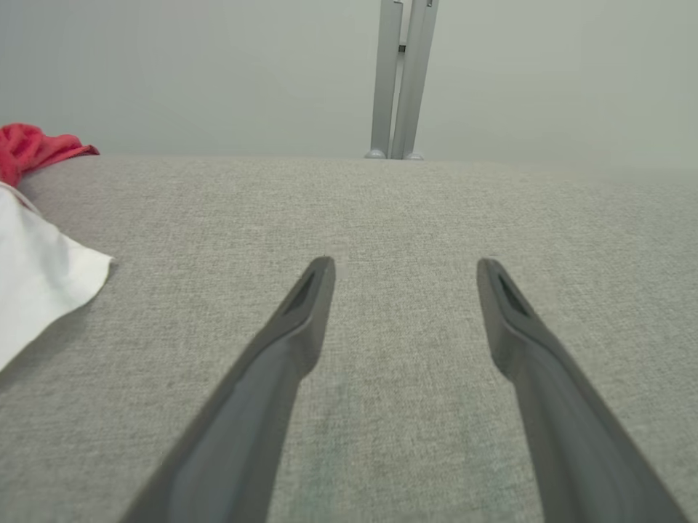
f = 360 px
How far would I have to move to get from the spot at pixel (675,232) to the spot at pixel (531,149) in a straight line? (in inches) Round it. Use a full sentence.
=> The vector from the spot at pixel (675,232) to the spot at pixel (531,149) has a length of 18in.
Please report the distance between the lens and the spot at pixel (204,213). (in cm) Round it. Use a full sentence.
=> Along the camera's viewing axis, the spot at pixel (204,213) is 23cm out.
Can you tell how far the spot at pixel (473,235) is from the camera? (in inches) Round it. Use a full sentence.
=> The spot at pixel (473,235) is at a depth of 9in.
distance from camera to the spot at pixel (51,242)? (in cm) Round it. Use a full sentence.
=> The spot at pixel (51,242) appears at a camera distance of 17cm.
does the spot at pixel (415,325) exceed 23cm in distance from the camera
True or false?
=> false
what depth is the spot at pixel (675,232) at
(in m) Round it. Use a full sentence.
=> In camera coordinates, the spot at pixel (675,232) has a depth of 0.24m.
